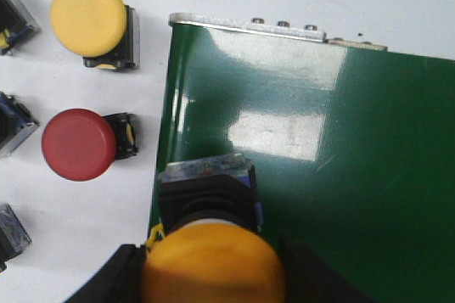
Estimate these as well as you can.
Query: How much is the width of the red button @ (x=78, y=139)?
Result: ~3.8 cm.
